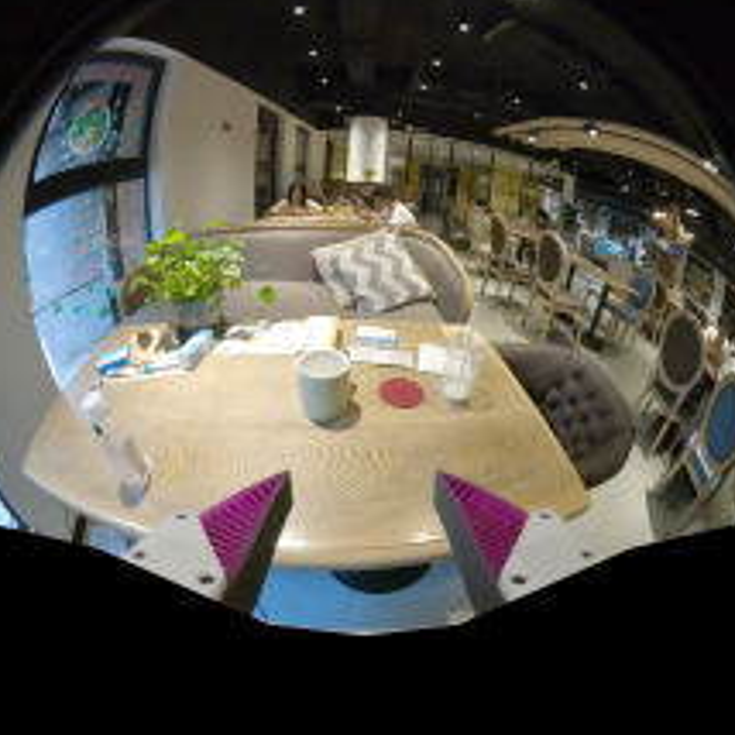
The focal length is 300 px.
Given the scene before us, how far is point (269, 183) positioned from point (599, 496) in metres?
5.02

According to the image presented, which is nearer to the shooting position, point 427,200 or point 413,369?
point 413,369

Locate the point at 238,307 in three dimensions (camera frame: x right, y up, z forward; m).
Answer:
(-0.604, 0.281, 1.301)

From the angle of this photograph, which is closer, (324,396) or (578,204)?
(324,396)

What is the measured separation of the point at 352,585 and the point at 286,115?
5.53 metres

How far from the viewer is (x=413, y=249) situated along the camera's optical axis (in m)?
1.50

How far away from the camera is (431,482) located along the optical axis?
41.2 cm

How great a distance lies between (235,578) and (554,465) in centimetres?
53.2

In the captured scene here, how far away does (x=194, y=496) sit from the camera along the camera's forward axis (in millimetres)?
348

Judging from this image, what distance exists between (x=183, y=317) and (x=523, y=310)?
10.708ft

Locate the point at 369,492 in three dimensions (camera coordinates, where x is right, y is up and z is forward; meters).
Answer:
(0.003, -0.174, 0.393)

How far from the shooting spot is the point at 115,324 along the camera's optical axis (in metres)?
1.27

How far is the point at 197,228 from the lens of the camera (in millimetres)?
1958

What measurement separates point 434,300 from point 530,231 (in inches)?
126.63

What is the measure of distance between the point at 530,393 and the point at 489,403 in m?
0.53

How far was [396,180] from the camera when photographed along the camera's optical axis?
207.88 inches

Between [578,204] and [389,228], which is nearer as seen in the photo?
[389,228]

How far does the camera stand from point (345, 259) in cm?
139.4

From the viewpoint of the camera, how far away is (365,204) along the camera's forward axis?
9.925 feet

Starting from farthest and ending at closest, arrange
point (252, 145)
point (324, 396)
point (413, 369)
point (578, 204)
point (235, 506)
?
1. point (578, 204)
2. point (252, 145)
3. point (413, 369)
4. point (324, 396)
5. point (235, 506)

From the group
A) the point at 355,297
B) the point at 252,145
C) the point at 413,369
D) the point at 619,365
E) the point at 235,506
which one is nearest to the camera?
the point at 235,506

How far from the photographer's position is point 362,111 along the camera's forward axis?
144.70 inches

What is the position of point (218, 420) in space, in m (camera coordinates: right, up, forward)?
(-0.262, -0.094, 0.476)
